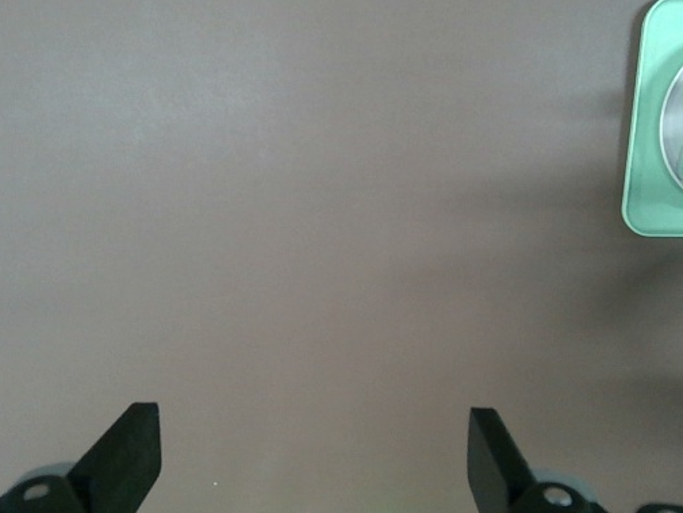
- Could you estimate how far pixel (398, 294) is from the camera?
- About 633 mm
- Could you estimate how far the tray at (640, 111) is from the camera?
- About 577 mm
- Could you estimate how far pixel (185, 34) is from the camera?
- About 571 mm
